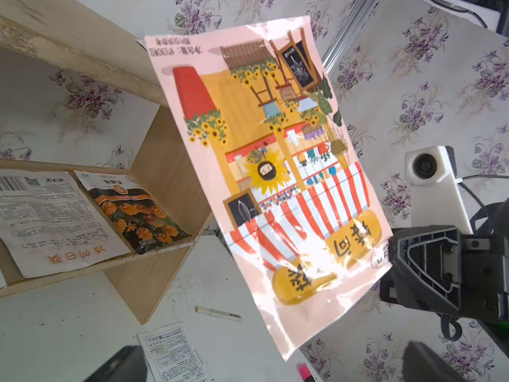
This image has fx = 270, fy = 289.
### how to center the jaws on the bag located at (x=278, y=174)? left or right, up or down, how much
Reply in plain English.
Depth aside, aligning with the bag located at (x=278, y=174) needs a move of 0.1 in to the right and 0.8 in up.

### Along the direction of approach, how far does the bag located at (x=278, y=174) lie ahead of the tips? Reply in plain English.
The fingertips would draw even with the bag located at (x=278, y=174) after a forward move of 4.4 in.

